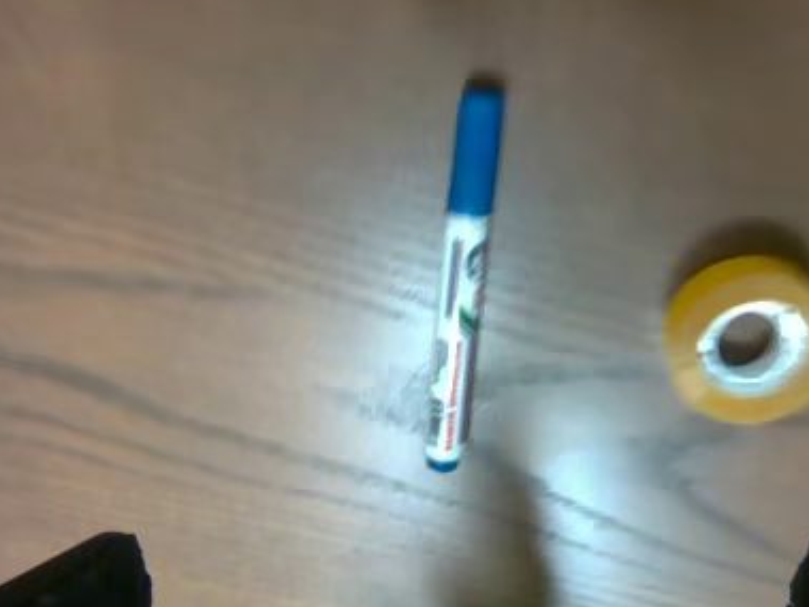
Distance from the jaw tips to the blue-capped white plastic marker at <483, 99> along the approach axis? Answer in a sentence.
The forward offset of the blue-capped white plastic marker at <483, 99> from the gripper's fingertips along the approach axis is 16.0 centimetres.

